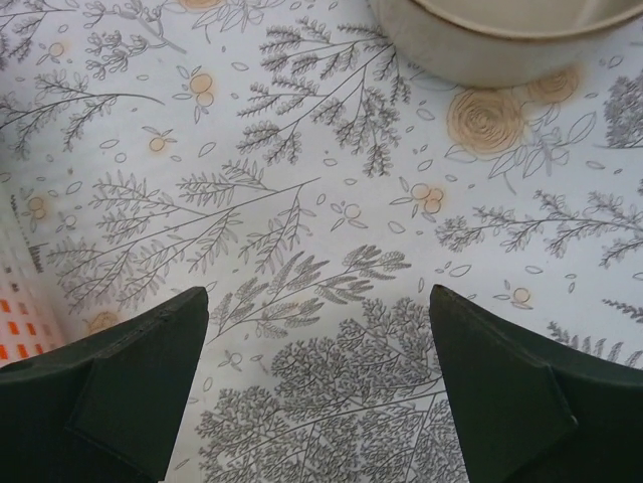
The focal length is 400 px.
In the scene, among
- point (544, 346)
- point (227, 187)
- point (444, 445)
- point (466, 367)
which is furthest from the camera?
point (227, 187)

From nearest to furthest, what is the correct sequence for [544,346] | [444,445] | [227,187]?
[544,346], [444,445], [227,187]

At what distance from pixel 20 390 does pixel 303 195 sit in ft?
0.535

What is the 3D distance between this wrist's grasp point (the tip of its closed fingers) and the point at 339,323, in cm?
5.6

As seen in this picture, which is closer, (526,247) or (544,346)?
(544,346)

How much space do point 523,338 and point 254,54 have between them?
0.659ft

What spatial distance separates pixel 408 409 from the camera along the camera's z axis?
193 millimetres

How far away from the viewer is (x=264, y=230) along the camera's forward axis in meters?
0.209

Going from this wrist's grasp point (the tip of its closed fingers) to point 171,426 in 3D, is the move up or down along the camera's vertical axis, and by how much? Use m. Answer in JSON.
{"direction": "down", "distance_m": 0.033}

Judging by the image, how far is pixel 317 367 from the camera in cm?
19.9

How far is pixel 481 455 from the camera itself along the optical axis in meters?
0.101

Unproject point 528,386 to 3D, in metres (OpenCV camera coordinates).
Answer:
(0.041, 0.028, 0.078)

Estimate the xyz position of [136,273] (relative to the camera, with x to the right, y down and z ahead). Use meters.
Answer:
(-0.101, 0.015, 0.213)

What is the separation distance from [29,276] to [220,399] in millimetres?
122

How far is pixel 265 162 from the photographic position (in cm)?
21.3

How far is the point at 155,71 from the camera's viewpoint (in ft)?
0.738

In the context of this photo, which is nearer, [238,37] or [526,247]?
[526,247]

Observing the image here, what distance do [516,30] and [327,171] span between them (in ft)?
0.418

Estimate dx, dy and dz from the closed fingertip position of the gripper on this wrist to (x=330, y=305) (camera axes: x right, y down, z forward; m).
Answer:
(0.006, 0.011, 0.053)

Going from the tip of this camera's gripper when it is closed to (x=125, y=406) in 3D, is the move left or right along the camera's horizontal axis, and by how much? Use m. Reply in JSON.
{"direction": "left", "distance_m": 0.043}

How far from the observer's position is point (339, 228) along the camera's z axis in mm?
206

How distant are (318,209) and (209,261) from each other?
0.064 m

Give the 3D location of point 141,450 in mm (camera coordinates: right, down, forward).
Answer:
(-44, 50, 95)

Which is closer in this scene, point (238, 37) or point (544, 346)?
point (544, 346)

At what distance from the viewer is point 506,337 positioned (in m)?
0.094

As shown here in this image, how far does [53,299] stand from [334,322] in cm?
15.4

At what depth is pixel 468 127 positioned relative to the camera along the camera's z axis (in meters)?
0.206
